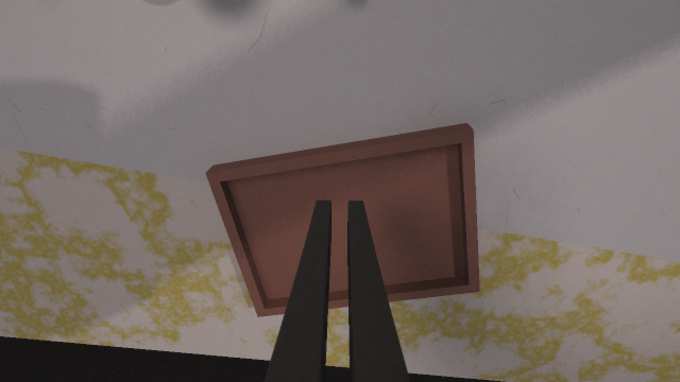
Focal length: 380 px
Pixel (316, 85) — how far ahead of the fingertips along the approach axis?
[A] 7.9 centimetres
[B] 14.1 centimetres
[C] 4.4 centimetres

A

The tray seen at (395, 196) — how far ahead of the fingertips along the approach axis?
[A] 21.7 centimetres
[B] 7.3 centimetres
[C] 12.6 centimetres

B

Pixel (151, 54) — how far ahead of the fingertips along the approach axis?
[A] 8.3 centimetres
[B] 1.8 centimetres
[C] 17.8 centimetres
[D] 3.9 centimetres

A

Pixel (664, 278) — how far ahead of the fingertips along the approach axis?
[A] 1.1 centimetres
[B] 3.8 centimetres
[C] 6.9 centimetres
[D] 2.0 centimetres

C

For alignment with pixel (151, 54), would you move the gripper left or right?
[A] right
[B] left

B

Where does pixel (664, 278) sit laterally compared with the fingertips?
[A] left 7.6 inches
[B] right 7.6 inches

B

